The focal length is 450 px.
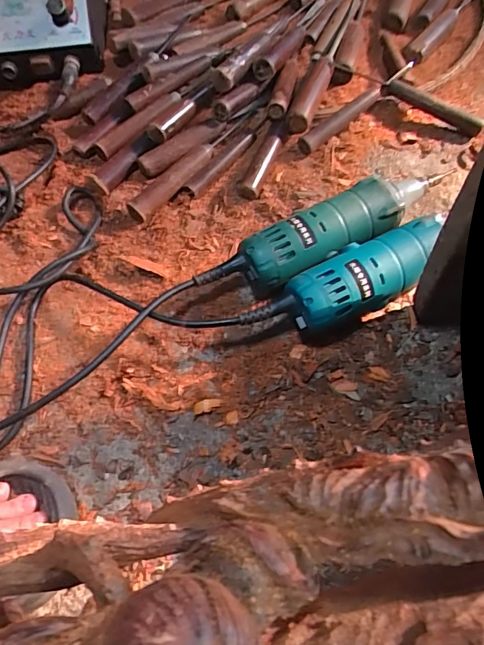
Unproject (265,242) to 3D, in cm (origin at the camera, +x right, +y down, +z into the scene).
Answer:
(2.0, -6.8, 37.8)

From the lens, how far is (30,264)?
0.435 metres

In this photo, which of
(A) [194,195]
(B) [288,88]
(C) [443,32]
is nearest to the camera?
(A) [194,195]

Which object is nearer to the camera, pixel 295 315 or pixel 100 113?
pixel 295 315

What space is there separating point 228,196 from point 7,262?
229 mm

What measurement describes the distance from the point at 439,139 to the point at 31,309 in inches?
18.45

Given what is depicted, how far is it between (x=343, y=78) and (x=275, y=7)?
0.614 ft

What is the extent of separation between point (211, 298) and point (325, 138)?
23.0 cm

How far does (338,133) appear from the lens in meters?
0.494

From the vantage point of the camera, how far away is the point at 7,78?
0.534m

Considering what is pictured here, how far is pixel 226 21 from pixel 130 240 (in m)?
0.362

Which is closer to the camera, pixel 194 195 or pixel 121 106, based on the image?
pixel 194 195

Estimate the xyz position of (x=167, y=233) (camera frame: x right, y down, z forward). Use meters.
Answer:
(-0.073, -0.088, 0.442)

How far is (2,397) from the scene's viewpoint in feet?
1.228

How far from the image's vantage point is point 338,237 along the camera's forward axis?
387 millimetres

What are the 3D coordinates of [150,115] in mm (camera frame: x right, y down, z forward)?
(-101, -229, 496)

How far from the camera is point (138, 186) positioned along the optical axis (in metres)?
0.468

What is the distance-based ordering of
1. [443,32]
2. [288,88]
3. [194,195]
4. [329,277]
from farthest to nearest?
[443,32]
[288,88]
[194,195]
[329,277]

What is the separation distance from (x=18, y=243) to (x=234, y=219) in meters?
0.216

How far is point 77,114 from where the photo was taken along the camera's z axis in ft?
1.681

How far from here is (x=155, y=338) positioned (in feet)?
1.289

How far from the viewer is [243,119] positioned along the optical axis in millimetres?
504

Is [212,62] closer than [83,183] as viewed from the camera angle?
No
